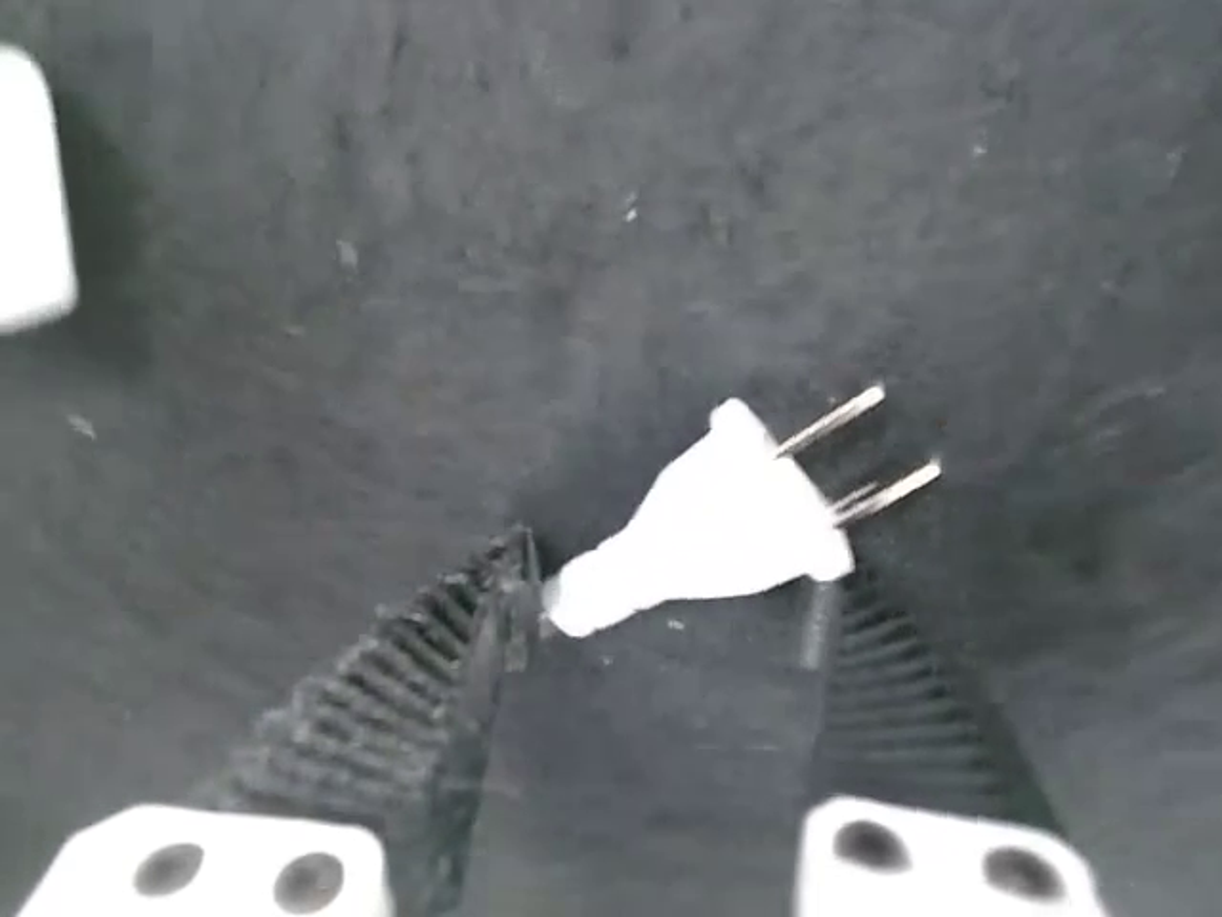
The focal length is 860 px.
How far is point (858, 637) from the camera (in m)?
0.103
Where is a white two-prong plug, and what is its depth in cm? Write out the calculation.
Position in the image: (732, 520)
Edge pixels: (713, 411), (754, 592)
Apparent span = √((754 − 713)² + (592 − 411)²) = 186 px
Real span ≈ 2.5 cm
Depth = focal length × real span / apparent span = 860 × 2.5 / 186 = 11.6 cm
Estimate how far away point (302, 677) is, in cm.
12.9
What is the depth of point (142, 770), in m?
0.138
